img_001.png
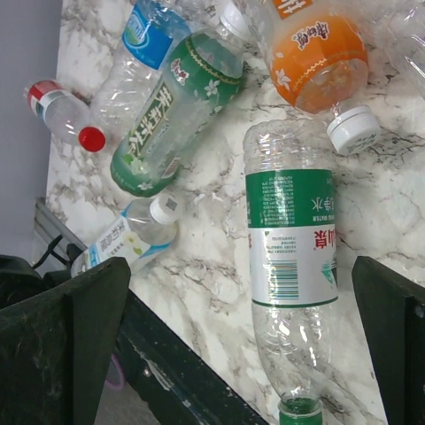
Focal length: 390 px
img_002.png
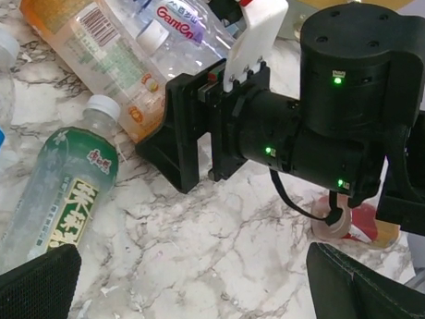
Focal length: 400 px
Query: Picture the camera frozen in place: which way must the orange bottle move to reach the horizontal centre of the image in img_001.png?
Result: Left
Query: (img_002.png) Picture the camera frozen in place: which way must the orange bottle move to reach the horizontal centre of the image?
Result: Right
